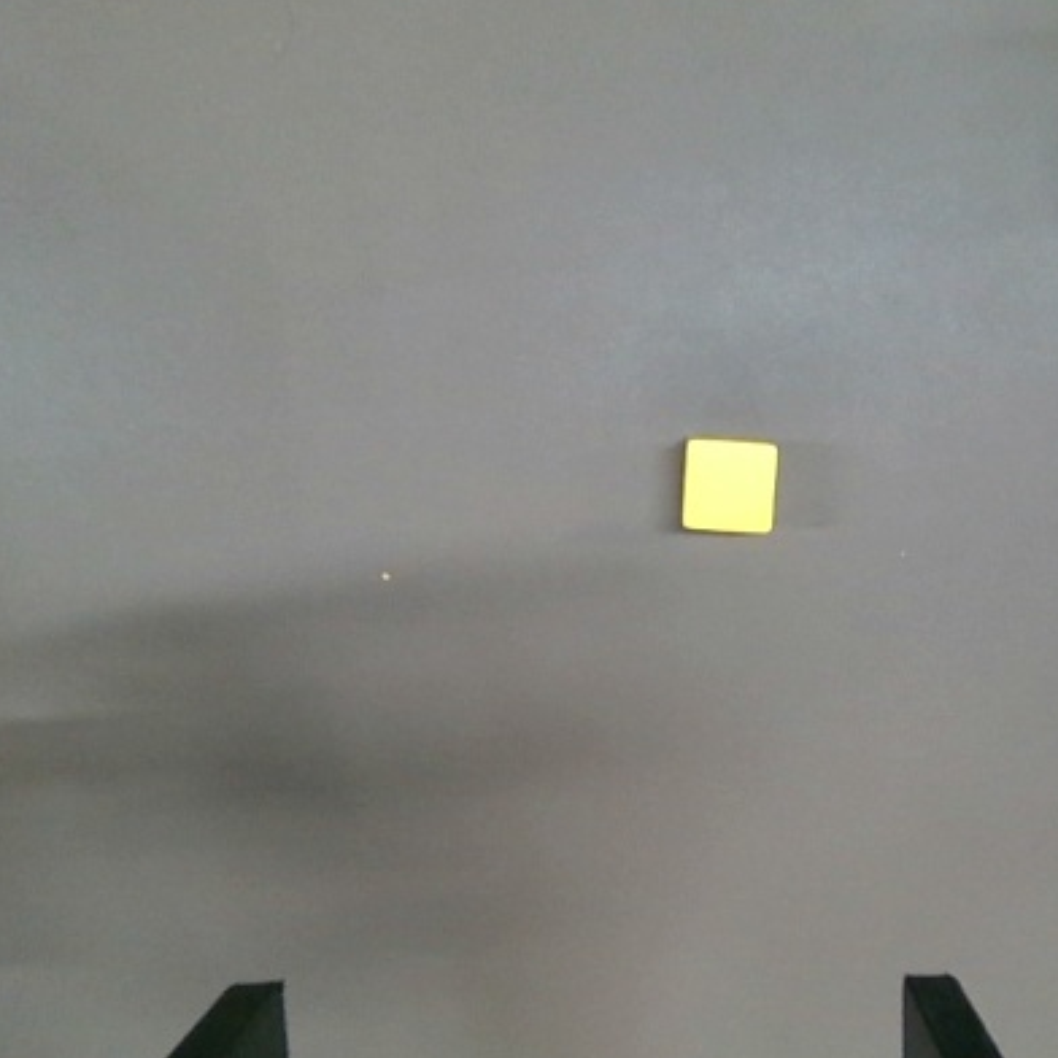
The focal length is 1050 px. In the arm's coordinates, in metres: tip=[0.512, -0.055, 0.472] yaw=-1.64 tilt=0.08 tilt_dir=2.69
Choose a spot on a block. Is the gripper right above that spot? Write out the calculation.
Block: pixel (732, 481)
Where the gripper would land: (663, 566)
Error right in the picture ~ 0.039 m
Error up in the picture ~ 0.053 m
Picture right, in the arm's axes = (cos(yaw), sin(yaw)) = (cos(-1.64), sin(-1.64)) = (-0.069, -0.998)
Picture up, in the arm's axes = (-sin(yaw), cos(yaw)) = (0.998, -0.069)
Move = error right * picture right + error up * picture up = 0.039 * (-0.069, -0.998) + 0.053 * (0.998, -0.069) = (0.050, -0.043) m
Goal = tip + move = (0.512, -0.055) + (0.050, -0.043) = (0.562, -0.098) m
Length of the move = sqrt(0.050**2 + (-0.043)**2) = 0.066 m
Lined up (within 0.02 m)? 0.066 >= 0.02, so no
